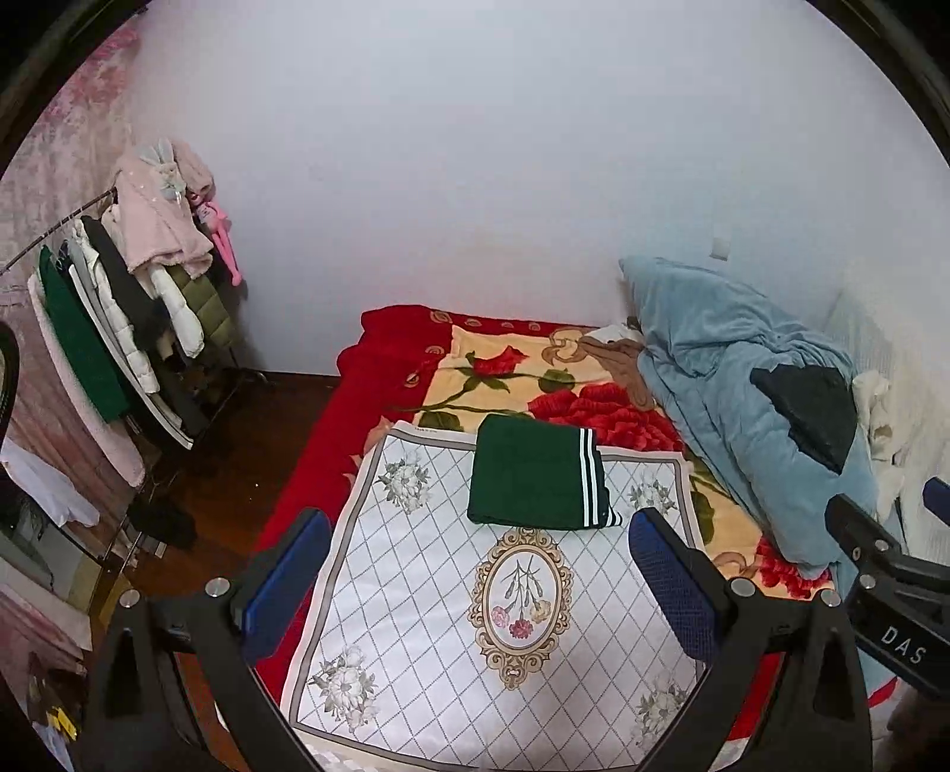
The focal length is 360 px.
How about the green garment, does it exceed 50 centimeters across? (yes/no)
No.
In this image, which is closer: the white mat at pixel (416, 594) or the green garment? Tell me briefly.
Going with the white mat.
